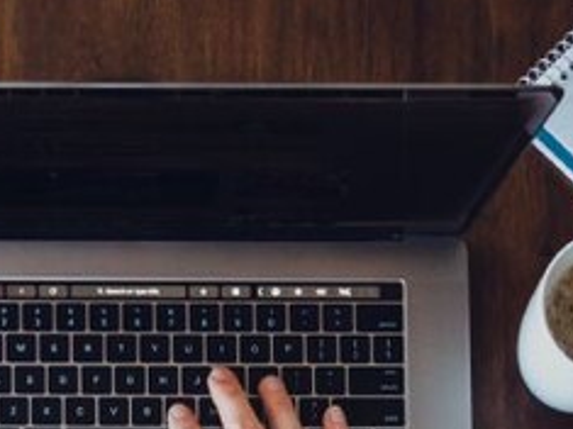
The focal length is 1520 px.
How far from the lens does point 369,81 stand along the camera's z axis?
1.08 m

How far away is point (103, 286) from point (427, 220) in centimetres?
22

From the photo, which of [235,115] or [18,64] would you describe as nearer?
[235,115]

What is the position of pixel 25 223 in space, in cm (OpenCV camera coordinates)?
(-17, 1, 99)

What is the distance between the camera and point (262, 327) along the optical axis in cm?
101

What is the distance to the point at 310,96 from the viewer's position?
0.87 meters

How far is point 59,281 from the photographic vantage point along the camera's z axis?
1003 millimetres

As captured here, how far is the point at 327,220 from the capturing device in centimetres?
101

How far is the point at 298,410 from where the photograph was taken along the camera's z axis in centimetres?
101

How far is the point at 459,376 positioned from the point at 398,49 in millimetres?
238

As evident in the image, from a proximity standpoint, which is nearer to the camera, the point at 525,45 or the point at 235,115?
the point at 235,115

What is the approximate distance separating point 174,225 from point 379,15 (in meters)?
0.22

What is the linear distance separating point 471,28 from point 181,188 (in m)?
0.26

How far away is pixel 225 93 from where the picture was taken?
2.85ft

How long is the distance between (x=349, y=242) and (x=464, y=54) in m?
0.17

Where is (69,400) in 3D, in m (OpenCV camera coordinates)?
(-0.14, 0.12, 0.99)

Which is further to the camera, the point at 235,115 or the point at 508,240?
the point at 508,240

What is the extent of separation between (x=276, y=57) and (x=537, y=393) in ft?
0.97

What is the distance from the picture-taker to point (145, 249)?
1.01 meters

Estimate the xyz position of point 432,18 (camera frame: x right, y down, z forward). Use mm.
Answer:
(103, -139, 1090)

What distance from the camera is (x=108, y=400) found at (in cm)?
100
